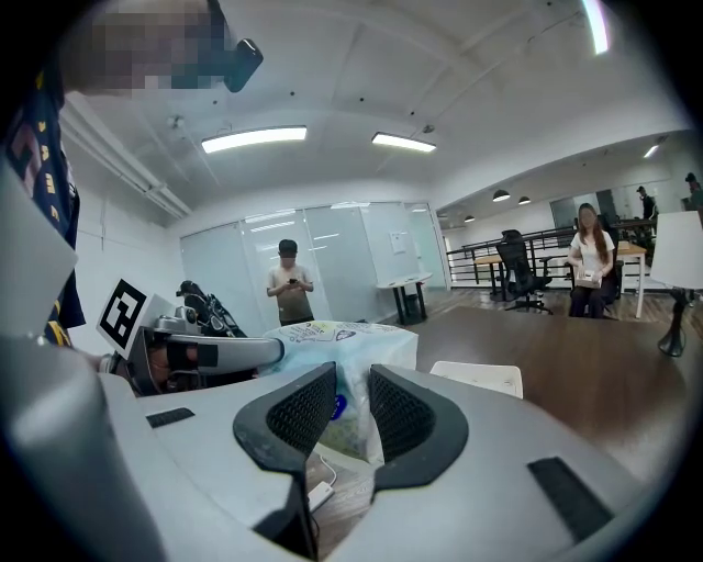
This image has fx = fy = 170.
**Question:** Which of these is closer to the viewer: point x=401, y=160 or point x=327, y=144?
**Answer:** Point x=327, y=144

**Question:** What's the range from the camera to point x=249, y=156? (in meters)
**Answer:** 2.18 m

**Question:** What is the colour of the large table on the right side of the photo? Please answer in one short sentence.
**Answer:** The large table is brown.

**Question:** When you look at this picture and think about how far things are from the camera, which would you say is nearer, point x=209, y=201 or point x=275, y=164?
**Answer:** Point x=209, y=201

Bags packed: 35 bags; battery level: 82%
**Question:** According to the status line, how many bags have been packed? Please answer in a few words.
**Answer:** 35 bags

**Question:** depth of the container at pixel x=477, y=378
(in meters)
**Answer:** 0.32 m

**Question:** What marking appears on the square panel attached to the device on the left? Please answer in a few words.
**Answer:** A black-and-white square marker pattern

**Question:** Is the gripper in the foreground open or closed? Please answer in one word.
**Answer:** Open

